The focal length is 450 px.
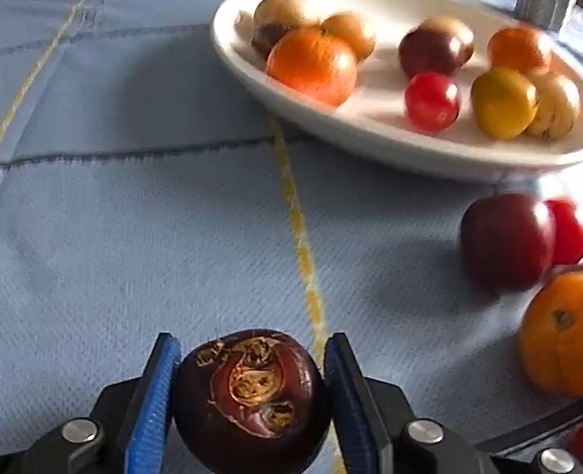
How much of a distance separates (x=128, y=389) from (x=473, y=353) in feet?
0.397

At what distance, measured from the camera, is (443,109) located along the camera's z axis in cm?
21.5

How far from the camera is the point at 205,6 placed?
365mm

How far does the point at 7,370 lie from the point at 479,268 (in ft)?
0.583

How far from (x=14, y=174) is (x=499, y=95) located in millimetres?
255

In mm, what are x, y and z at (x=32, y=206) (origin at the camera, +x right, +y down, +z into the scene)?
(-119, -14, 184)

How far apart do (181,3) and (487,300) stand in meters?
0.358

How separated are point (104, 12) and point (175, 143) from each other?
23.1cm

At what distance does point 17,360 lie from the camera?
0.135 m

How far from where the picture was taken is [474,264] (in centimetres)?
16.5

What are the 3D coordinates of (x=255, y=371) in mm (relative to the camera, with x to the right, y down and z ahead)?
(-8, 32, 105)

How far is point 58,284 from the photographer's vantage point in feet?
0.520

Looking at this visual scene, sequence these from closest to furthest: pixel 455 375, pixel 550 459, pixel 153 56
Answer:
pixel 550 459, pixel 455 375, pixel 153 56

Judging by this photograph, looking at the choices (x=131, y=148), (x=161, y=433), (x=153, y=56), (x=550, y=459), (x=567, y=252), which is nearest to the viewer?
(x=550, y=459)

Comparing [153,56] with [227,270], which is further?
[153,56]

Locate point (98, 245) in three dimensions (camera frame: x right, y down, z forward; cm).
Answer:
(-7.8, 0.4, 17.3)

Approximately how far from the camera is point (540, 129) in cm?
23.1

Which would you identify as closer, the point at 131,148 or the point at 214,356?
the point at 214,356

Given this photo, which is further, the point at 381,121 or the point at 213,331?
the point at 381,121

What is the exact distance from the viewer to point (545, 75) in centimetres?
22.6

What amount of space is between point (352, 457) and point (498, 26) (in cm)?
35.8

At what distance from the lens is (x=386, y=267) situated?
0.178 metres

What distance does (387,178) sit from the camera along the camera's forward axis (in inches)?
8.44
